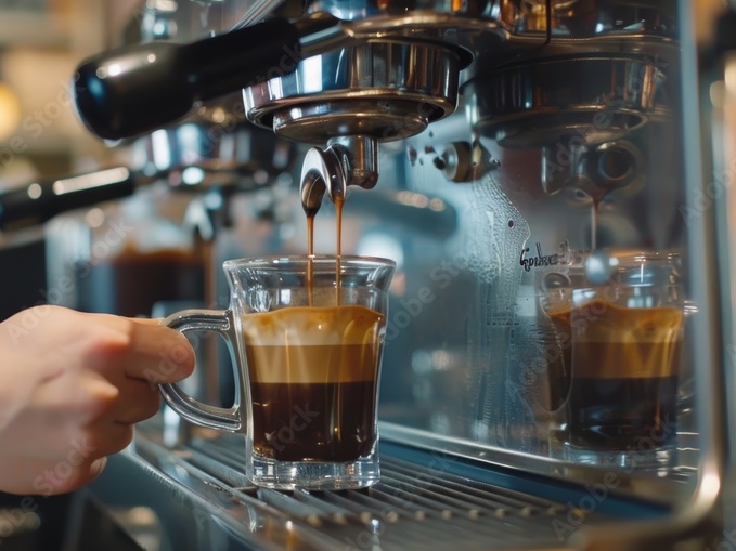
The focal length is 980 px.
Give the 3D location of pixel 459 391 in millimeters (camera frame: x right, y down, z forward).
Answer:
(55, 70, 597)

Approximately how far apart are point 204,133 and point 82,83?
341 mm

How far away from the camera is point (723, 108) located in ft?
1.32

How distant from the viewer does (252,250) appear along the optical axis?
1022 mm

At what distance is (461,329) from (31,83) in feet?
6.02

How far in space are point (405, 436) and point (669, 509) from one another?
0.26 metres

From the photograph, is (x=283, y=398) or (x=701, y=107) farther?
(x=283, y=398)

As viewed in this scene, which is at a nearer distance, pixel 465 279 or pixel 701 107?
pixel 701 107

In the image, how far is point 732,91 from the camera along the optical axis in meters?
0.41

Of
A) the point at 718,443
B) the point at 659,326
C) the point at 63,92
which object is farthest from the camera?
the point at 63,92

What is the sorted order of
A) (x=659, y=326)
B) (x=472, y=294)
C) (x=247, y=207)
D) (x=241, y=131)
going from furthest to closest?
(x=247, y=207)
(x=241, y=131)
(x=472, y=294)
(x=659, y=326)

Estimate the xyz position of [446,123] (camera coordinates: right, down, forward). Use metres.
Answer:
(0.05, -0.09, 0.61)

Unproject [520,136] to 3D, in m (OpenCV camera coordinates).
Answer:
(0.08, -0.08, 0.54)

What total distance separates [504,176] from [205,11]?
236mm

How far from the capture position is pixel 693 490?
0.39 m

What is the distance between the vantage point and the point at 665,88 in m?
0.46

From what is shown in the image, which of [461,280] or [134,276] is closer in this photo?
[461,280]

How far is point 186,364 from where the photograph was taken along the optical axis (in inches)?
19.7

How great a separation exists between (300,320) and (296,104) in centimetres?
12

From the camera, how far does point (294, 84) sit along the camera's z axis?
20.2 inches

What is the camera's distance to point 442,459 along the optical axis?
58 cm

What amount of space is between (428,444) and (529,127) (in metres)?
0.20

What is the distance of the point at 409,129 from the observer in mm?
544
